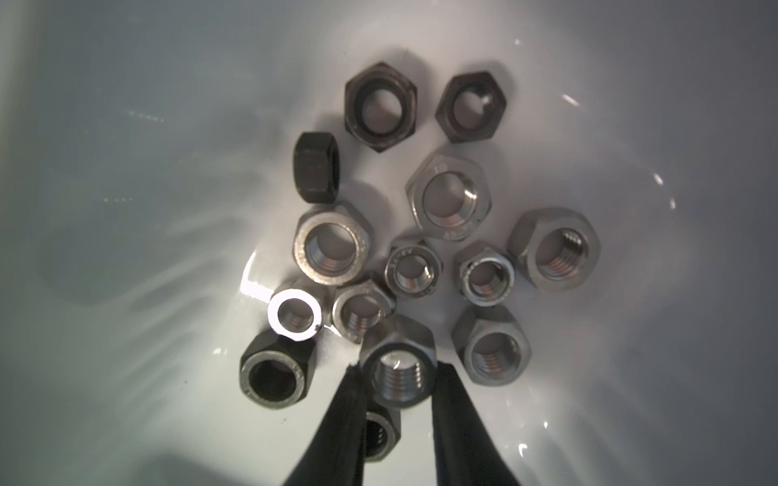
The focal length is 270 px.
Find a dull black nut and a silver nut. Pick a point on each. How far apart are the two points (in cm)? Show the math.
Dull black nut: at (317, 156), depth: about 7.8 cm
Silver nut: at (557, 262), depth: about 9.8 cm
Gap in the image plane: about 8.6 cm
Depth gap = 9.8 - 7.8 = 2.0 cm
Distance = sqrt(gap in the image plane^2 + depth gap^2) = sqrt(8.6^2 + 2.0^2) = 8.8 cm
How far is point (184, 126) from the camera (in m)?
0.089
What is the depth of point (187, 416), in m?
0.113
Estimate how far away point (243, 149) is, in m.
0.090
